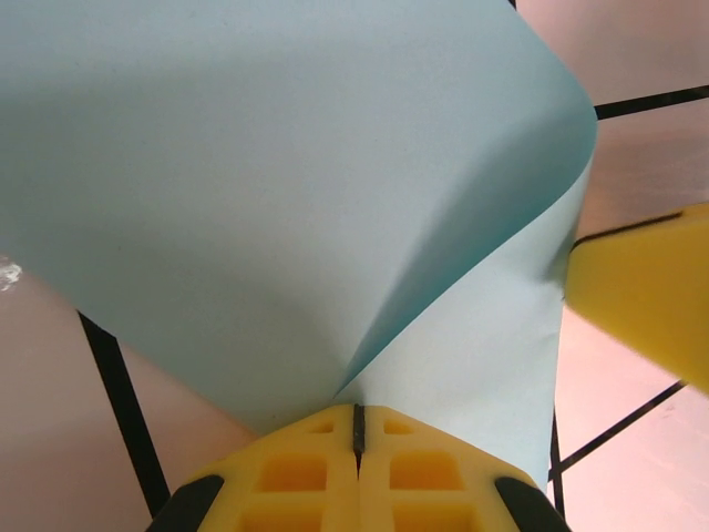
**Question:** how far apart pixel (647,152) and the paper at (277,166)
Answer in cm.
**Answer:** 11.9 cm

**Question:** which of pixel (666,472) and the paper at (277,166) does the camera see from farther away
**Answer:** pixel (666,472)

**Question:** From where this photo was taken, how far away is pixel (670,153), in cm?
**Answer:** 13.9 cm

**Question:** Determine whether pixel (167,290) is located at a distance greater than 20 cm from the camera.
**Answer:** no

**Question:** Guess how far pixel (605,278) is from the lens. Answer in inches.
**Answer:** 3.6 in

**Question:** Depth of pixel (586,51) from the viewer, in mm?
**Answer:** 116 mm

